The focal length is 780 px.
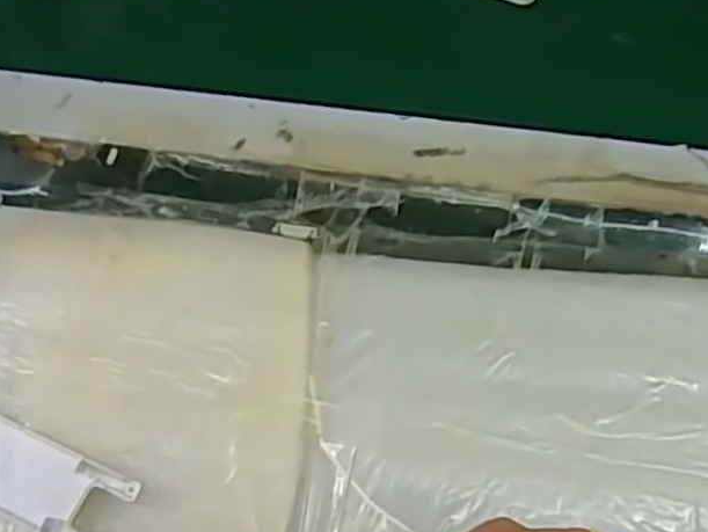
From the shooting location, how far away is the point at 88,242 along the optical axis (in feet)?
1.34

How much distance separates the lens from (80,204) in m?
0.44

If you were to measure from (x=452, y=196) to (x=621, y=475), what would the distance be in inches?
6.57

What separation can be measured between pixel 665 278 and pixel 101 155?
1.014 ft

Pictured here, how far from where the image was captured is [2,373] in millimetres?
382

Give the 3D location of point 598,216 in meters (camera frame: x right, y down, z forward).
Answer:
(0.128, -0.025, 0.407)

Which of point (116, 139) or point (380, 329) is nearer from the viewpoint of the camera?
point (380, 329)

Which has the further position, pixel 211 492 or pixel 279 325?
pixel 279 325

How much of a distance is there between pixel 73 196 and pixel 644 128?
0.59 meters

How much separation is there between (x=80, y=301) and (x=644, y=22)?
0.66 metres

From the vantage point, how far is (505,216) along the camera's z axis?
1.363ft

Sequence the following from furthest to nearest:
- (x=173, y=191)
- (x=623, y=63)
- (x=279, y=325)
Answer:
(x=623, y=63), (x=173, y=191), (x=279, y=325)

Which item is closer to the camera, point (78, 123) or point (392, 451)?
point (392, 451)

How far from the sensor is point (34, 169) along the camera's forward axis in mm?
446

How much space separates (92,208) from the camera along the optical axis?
0.43 m

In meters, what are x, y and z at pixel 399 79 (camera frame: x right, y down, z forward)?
(0.052, -0.205, 0.894)

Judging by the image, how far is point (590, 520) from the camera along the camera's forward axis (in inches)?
13.55

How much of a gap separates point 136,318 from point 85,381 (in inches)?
1.53

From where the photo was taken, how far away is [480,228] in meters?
0.41

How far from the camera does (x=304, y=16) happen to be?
87.7 cm

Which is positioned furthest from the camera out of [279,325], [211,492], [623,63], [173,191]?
[623,63]

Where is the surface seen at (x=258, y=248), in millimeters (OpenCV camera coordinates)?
(-49, -8, 409)

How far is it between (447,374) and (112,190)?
209 mm
